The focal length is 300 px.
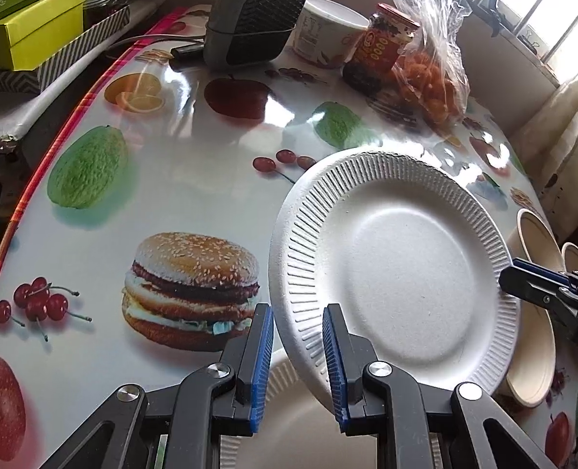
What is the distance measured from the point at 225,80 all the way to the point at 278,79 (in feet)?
0.231

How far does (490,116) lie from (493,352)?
62.9 cm

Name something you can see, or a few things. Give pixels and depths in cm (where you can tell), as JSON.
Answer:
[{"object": "dark ribbed mini heater", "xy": [253, 29], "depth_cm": 27.1}, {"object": "red-labelled glass jar", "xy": [379, 49]}, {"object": "white paper tub", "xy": [326, 39], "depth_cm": 35.7}, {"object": "round table", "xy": [181, 165], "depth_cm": 23.4}, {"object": "white paper plate", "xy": [399, 281], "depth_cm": 15.7}]

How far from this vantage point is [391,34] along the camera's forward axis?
1.014ft

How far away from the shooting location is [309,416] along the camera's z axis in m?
0.162

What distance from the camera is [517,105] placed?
1.941 ft

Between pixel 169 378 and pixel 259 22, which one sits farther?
pixel 259 22

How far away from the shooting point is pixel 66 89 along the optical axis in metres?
0.275

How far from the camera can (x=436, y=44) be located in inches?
14.25

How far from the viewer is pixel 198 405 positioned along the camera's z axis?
0.064 metres

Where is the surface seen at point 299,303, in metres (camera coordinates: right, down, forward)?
(0.004, 0.030, 0.126)

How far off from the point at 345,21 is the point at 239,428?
0.444m

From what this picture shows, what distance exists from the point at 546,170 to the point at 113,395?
3.152 feet

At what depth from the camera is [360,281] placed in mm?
149

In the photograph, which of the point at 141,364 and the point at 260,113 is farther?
the point at 260,113

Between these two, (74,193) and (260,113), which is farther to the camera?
(260,113)

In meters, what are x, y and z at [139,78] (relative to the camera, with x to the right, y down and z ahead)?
(-0.171, -0.178, 0.274)

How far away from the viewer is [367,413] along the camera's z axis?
0.213ft
